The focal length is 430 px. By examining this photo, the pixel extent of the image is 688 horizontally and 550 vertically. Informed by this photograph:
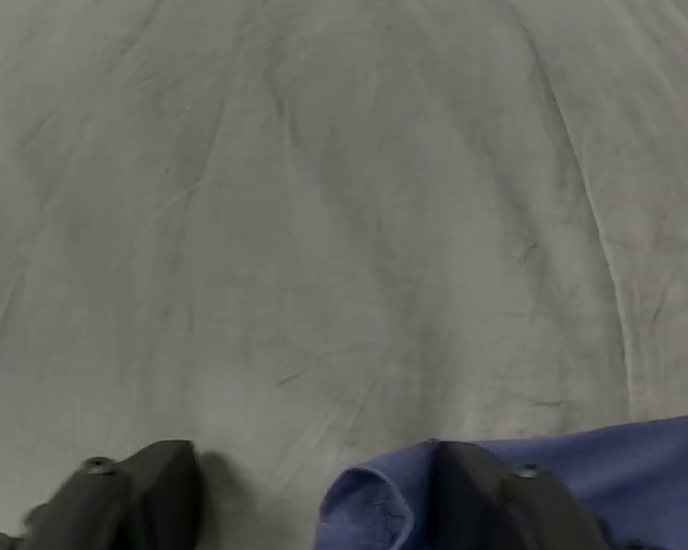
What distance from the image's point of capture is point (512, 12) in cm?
21.1

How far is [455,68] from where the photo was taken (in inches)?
6.95

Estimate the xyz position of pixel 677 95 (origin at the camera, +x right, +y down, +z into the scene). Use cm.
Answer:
(20.5, -10.6, 19.4)

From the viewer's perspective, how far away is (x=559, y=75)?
18.3cm

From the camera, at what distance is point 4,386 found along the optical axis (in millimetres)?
100

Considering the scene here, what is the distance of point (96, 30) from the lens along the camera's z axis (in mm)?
184

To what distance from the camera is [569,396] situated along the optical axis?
113 millimetres

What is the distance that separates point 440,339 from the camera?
0.118 meters

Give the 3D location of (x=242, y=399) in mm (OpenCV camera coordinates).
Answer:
(-26, 33, 107)

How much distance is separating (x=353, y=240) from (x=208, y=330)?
51mm

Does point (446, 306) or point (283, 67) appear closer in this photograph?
point (446, 306)

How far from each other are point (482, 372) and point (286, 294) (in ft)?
0.196

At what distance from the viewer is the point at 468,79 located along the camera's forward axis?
0.173 meters

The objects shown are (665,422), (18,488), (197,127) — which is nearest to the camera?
(18,488)

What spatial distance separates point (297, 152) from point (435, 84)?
72 mm

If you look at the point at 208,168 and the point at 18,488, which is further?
the point at 208,168

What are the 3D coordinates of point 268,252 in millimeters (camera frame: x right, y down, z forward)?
(-22, -7, 127)

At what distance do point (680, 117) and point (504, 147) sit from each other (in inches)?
5.36

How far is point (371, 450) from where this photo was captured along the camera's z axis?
0.104 meters

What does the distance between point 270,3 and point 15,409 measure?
21.9cm

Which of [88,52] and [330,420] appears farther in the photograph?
[88,52]

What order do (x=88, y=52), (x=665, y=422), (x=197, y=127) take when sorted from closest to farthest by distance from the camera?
(x=665, y=422)
(x=197, y=127)
(x=88, y=52)

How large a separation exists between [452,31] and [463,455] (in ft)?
0.641
